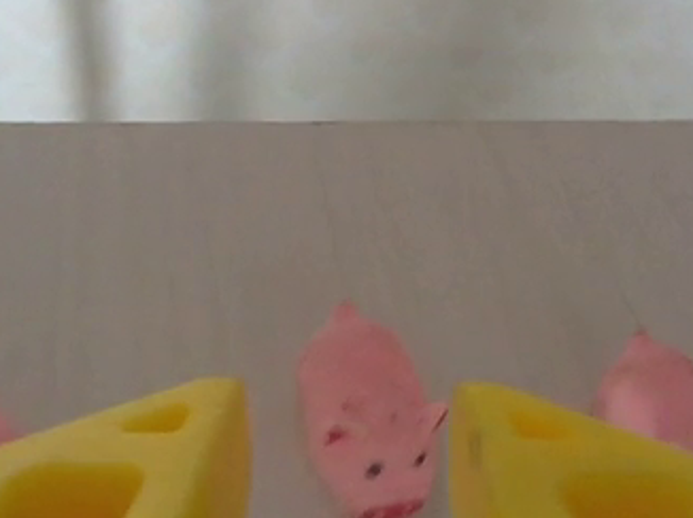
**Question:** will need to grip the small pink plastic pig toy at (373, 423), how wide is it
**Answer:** 3.0 centimetres

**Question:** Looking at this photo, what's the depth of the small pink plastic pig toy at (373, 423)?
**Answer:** 18.5 centimetres

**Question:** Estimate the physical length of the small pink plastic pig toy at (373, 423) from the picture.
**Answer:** 4.5 centimetres

